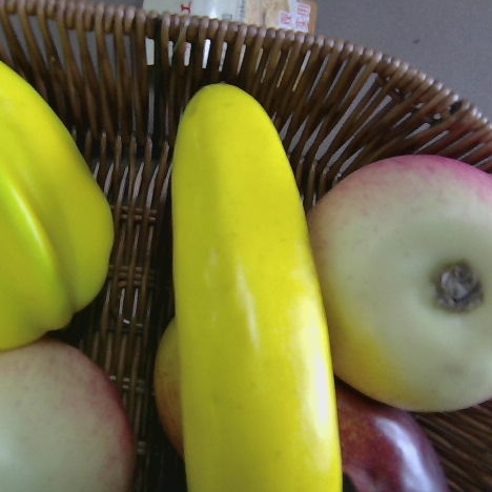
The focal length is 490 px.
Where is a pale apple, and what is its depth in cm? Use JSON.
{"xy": [431, 249], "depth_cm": 12.9}
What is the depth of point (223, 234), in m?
0.124
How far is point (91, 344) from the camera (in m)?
0.201
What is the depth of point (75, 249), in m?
0.151
